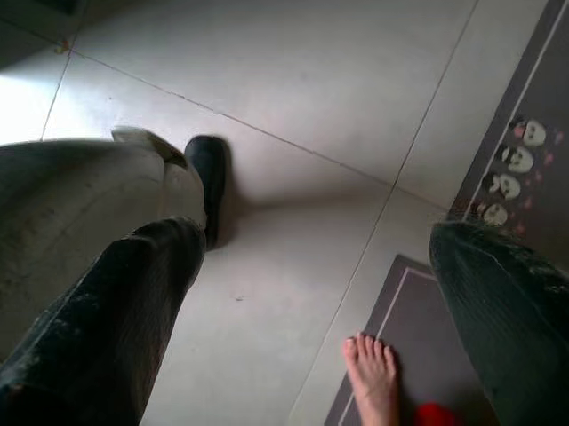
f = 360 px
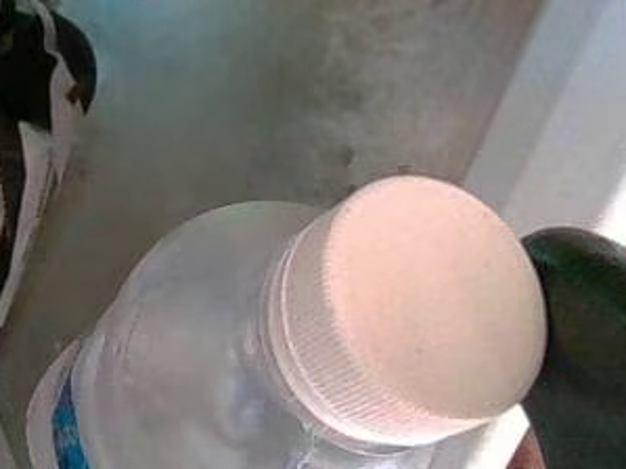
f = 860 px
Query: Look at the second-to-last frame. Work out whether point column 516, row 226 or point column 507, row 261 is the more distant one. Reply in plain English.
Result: Ranking point column 516, row 226 and point column 507, row 261 by depth, the farther comes out as point column 516, row 226.
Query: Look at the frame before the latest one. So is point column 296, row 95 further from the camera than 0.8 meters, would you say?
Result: No.
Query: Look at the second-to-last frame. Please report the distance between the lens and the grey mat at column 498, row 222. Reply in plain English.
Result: The range from the camera to the grey mat at column 498, row 222 is 0.593 meters.
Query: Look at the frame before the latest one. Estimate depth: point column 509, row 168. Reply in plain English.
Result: The range from the camera to point column 509, row 168 is 0.583 meters.
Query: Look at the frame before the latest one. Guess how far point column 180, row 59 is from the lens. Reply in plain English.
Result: Measured from the camera, point column 180, row 59 is 0.577 meters away.
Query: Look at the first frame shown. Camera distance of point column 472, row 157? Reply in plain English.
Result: Point column 472, row 157 has a depth from the camera of 0.614 meters.
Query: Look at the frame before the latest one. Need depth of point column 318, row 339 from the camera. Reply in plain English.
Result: The distance between the lens and point column 318, row 339 is 0.671 meters.
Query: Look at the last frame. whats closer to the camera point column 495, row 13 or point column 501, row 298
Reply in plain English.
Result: Looking at point column 495, row 13 and point column 501, row 298, what sits nearer the lens is point column 501, row 298.
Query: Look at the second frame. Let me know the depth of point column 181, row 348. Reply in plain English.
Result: The depth of point column 181, row 348 is 0.126 meters.
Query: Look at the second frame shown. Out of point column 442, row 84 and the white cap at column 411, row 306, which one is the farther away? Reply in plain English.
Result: Between point column 442, row 84 and the white cap at column 411, row 306, the one lying at greater depth is point column 442, row 84.
